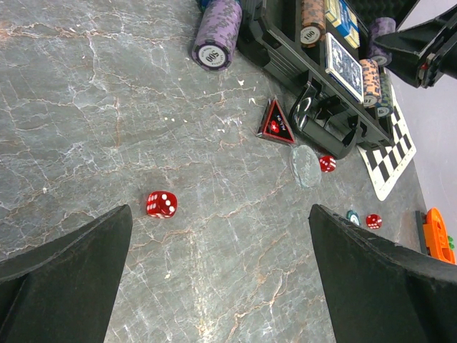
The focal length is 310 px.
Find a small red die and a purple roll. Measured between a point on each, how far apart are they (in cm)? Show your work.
Small red die: at (327, 160), depth ≈ 43.0 cm
Purple roll: at (213, 48), depth ≈ 29.3 cm
Offset in the image plane ≈ 18.4 cm
Depth offset = 43.0 - 29.3 = 13.7 cm
Straight-line distance = √(offset in the image plane² + depth offset²) = √(18.4² + 13.7²) = 22.9 cm
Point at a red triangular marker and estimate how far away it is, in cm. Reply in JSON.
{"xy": [275, 131], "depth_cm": 36.6}
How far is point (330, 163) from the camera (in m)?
0.431
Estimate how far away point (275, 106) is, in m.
0.380
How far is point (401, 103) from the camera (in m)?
0.803
